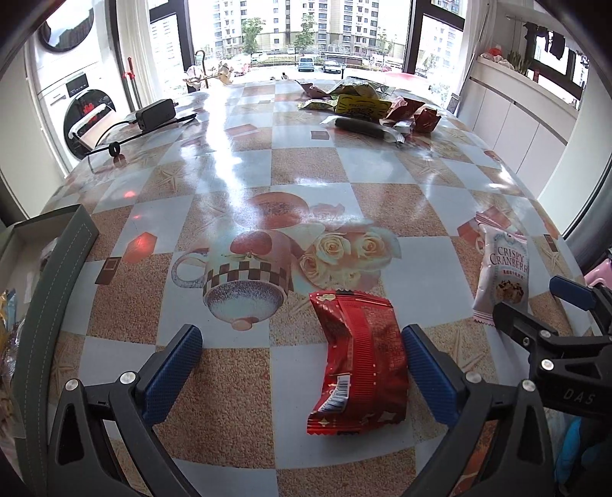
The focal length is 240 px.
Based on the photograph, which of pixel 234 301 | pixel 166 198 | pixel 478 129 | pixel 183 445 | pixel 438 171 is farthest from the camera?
pixel 478 129

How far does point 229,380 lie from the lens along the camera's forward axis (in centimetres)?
9.9

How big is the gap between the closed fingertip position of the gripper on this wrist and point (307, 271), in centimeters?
3.0

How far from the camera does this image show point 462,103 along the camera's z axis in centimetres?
123.6

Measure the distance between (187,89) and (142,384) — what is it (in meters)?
2.04

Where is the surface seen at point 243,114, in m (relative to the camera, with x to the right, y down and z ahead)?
(-0.085, -0.217, 0.291)

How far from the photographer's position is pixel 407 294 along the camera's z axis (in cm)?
12.6

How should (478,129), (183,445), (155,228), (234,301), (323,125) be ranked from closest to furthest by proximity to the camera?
(183,445) → (234,301) → (155,228) → (323,125) → (478,129)

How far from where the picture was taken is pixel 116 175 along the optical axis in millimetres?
215

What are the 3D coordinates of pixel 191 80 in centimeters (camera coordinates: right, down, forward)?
(-71.3, -117.8, 107.0)

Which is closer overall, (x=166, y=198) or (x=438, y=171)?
(x=166, y=198)

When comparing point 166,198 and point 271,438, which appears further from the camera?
point 166,198

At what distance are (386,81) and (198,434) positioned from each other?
6.188 feet

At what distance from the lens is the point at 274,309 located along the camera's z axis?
4.78 inches

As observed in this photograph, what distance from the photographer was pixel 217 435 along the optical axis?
0.271 feet

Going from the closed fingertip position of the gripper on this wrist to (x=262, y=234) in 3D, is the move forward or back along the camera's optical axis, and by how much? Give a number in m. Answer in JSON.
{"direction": "forward", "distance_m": 0.021}

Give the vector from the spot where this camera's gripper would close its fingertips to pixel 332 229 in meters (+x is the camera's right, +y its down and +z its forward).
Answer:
(0.021, -0.055, 0.023)

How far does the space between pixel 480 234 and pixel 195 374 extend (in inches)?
8.94

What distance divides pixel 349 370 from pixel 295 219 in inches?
4.19

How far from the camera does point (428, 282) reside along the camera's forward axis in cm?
13.1

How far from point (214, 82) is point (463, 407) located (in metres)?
1.80

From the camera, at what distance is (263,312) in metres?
0.12

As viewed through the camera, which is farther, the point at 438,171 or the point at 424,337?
the point at 438,171

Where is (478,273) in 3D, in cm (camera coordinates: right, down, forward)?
(12.8, 0.9, 13.4)

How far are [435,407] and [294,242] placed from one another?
11.9 centimetres

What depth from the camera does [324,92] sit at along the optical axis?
33.0 centimetres

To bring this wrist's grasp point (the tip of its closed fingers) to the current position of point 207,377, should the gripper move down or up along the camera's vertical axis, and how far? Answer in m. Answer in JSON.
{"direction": "down", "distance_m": 0.023}
